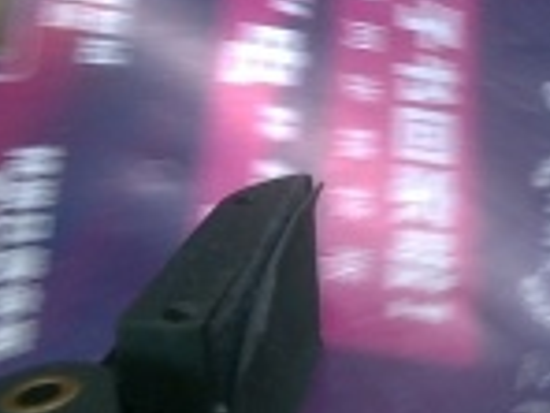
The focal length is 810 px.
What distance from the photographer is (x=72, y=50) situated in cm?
13.9

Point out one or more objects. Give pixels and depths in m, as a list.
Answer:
- cover (299,102): 0.132 m

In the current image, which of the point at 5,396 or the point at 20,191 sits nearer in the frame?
the point at 5,396

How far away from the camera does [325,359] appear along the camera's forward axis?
11.7 centimetres

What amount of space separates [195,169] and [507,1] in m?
0.059

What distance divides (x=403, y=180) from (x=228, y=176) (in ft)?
0.088

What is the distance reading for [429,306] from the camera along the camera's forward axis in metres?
0.120

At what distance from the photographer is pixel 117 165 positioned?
131mm

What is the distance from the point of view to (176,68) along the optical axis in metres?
0.136

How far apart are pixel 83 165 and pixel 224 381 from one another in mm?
69

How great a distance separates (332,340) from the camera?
0.118 metres

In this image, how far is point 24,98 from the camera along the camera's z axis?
13.7 cm

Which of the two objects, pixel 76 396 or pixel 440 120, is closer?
pixel 76 396

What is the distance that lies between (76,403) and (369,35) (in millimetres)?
85

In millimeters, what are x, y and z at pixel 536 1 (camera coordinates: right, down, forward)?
(45, -35, 132)

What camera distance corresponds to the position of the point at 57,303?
0.126 metres

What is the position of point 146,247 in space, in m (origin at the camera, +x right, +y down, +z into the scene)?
(-0.018, 0.006, 0.127)

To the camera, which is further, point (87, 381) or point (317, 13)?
point (317, 13)
